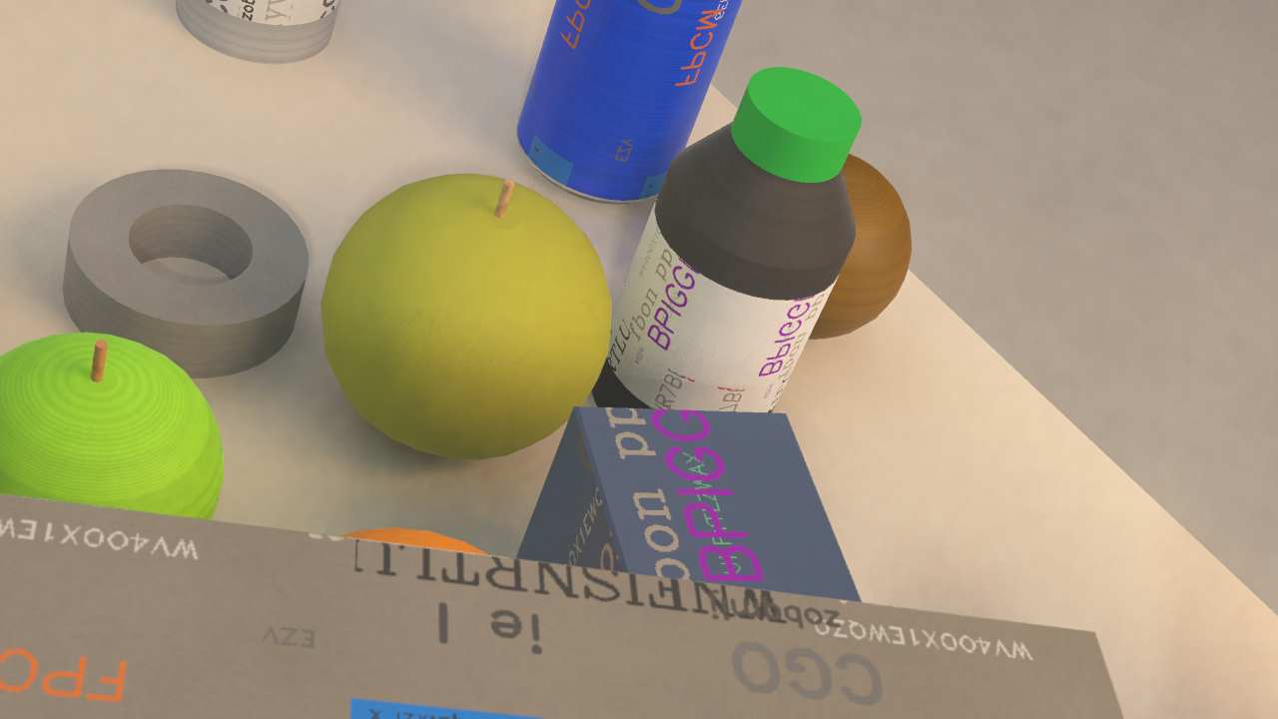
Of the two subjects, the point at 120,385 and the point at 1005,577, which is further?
the point at 1005,577

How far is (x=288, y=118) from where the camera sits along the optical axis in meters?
0.563

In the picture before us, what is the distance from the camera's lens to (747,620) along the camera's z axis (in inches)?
8.45

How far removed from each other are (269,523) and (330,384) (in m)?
0.053

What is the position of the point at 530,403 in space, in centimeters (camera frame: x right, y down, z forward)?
(-2.6, 1.1, 44.6)

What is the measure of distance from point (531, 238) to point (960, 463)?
0.163m

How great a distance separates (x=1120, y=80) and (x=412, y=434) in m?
1.785

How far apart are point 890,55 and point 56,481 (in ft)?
5.542

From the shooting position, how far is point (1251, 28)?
2.298m

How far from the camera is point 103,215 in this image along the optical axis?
0.479 meters

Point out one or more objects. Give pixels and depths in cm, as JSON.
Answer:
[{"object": "bottle", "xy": [737, 255], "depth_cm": 45.6}]

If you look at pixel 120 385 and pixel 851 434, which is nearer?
pixel 120 385

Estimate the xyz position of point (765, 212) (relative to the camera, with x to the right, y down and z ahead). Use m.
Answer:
(0.031, -0.036, 0.454)

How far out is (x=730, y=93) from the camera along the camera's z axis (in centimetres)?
183.2

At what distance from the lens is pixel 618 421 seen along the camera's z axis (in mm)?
406

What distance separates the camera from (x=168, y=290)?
0.466 metres

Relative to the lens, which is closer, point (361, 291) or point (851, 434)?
point (361, 291)

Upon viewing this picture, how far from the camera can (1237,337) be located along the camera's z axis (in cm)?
178.3
